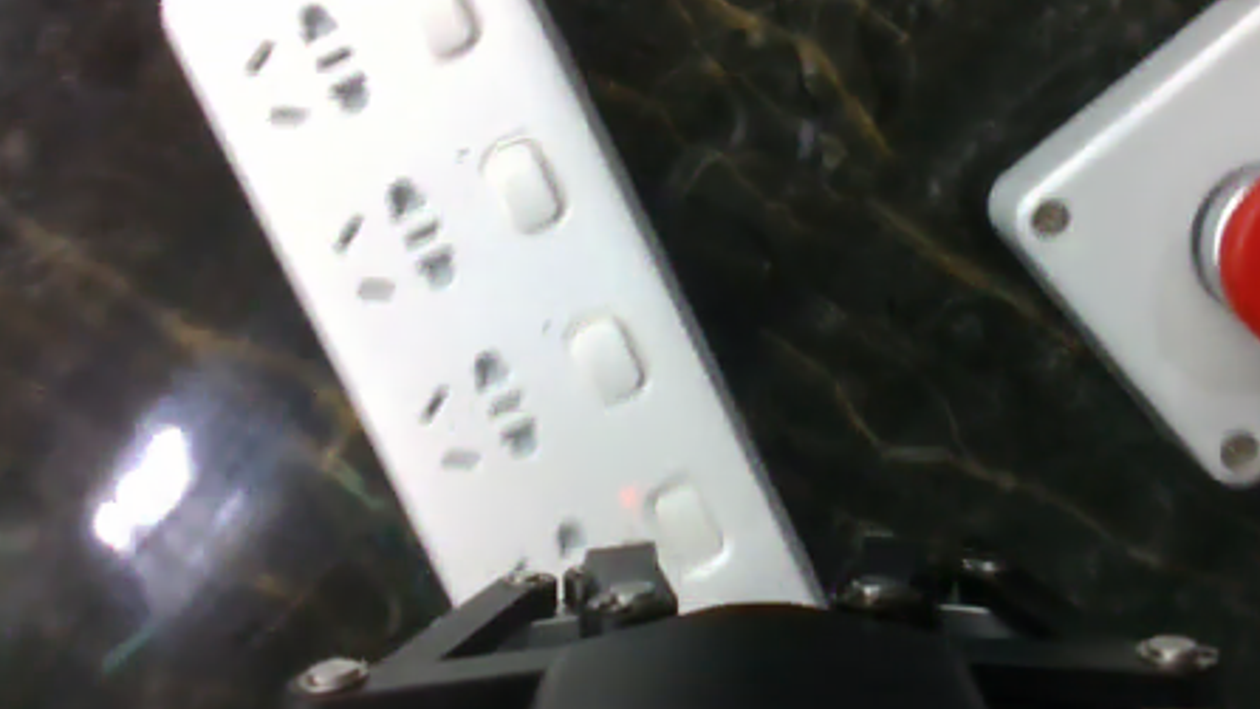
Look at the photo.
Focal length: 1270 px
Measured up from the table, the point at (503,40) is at 1.1 inches.
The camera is 12.1 inches above the table.
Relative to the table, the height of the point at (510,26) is 1.1 inches.
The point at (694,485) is 1.1 inches above the table.
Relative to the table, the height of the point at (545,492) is 1.2 inches.
